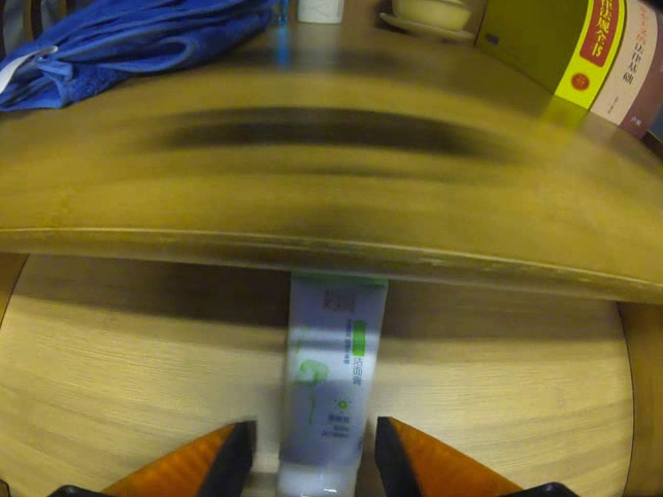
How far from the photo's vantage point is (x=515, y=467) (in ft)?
0.456

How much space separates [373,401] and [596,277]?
5.02 inches

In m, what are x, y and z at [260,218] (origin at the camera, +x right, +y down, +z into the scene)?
(-0.017, -0.009, 0.080)

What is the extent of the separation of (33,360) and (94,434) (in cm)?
7.4

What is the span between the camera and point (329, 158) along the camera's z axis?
95 millimetres

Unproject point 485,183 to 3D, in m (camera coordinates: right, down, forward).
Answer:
(0.047, -0.025, 0.096)

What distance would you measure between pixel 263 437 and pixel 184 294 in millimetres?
104

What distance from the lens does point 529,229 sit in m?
0.086

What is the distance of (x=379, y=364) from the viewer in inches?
6.64

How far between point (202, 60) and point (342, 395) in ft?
0.679

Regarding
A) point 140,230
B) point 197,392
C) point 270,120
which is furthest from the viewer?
point 197,392

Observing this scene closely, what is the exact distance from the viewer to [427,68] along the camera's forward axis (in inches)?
6.44

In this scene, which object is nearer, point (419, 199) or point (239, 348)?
point (419, 199)

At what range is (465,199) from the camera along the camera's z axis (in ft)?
0.294

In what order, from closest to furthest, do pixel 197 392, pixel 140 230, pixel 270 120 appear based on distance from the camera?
1. pixel 140 230
2. pixel 270 120
3. pixel 197 392

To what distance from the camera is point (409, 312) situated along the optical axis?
0.186 meters

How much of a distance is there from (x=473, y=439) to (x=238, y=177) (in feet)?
0.616

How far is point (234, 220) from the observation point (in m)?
0.080

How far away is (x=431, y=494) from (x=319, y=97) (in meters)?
0.163

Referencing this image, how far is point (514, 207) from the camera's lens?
0.090 meters

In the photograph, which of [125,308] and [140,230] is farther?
[125,308]

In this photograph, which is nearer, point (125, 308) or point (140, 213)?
point (140, 213)

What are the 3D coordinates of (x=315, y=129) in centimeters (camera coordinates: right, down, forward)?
(-0.5, -4.5, 10.5)
